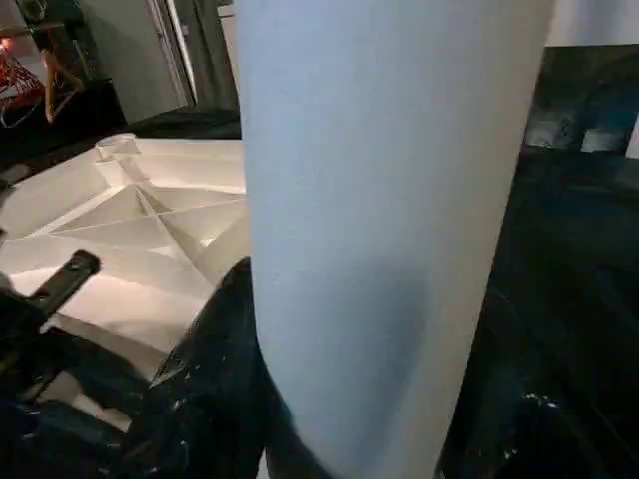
(1) How far is the spot at pixel (469, 116) from where the picture was taken? (in cm)
Solution: Around 4.5cm.
(2) What is the depth value of the held leg at (389, 229)? (in cm)
Solution: Around 4.9cm.
(3) Estimate depth: the spot at pixel (357, 225). (in cm)
Solution: Around 4.9cm.
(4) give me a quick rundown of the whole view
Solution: A big pale cylinder, probably a furniture leg, fills the middle of the view. Behind it on the left is a white ribbed panel with a short round stub at one corner, and dark shiny material covers much of the lower area. Hangers and a grey wall show in the background at upper left.
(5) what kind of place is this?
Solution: Indoors, a cluttered room
(6) From this vantage point, how far off is the spot at pixel (415, 390)? (in cm)
Solution: Around 6.2cm.
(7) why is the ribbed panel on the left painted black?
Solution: It isn't black, the ribbed panel is white or cream.
